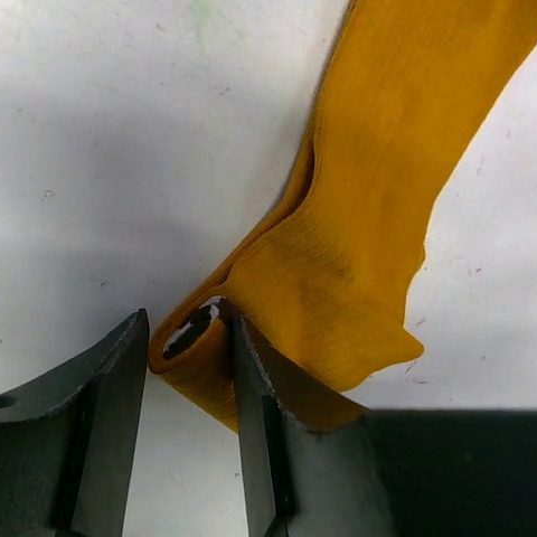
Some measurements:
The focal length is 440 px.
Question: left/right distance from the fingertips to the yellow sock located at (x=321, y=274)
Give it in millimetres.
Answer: 51 millimetres to the right to line up with the yellow sock located at (x=321, y=274).

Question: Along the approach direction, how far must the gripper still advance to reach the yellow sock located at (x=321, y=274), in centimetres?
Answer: About 2.9 centimetres.

